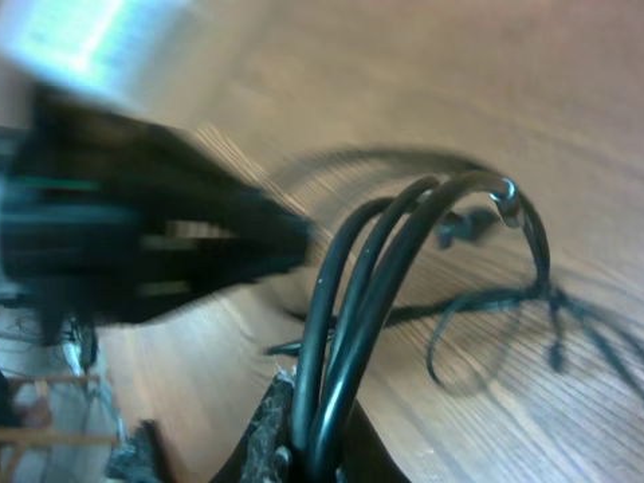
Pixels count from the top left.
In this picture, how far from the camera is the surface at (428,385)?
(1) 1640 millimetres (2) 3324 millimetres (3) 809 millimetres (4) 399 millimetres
4
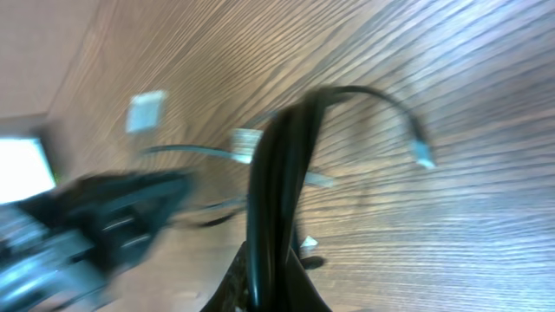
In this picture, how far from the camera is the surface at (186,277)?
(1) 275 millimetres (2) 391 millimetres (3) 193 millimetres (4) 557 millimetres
4
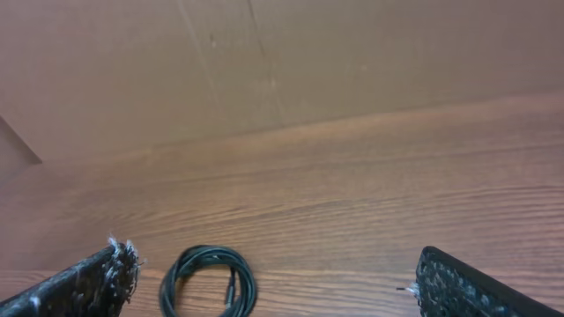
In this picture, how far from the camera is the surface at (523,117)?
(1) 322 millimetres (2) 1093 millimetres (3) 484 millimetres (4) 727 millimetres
3
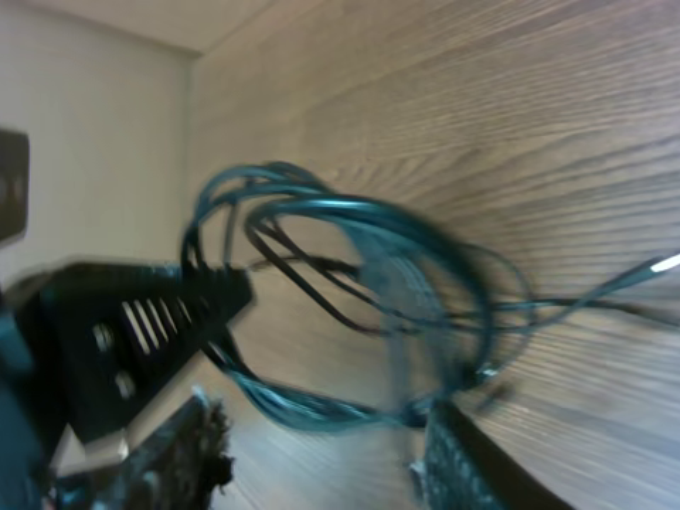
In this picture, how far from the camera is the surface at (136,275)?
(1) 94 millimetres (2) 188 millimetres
2
